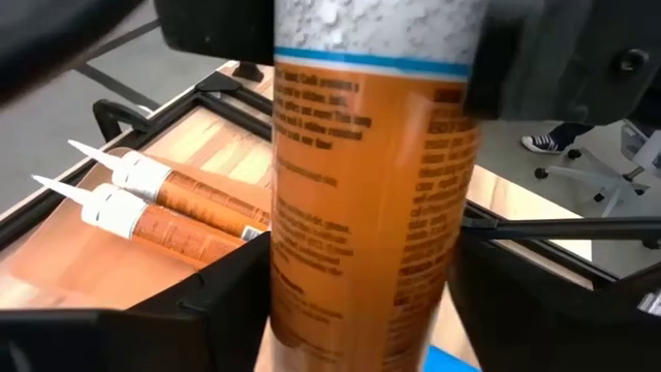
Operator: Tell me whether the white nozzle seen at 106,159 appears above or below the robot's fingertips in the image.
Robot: above
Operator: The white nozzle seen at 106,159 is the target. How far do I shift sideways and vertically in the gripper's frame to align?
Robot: 29.3 cm to the left, 5.1 cm down
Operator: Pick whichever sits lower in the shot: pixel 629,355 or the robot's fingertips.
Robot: pixel 629,355
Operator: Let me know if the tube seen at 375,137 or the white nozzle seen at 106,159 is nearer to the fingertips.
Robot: tube
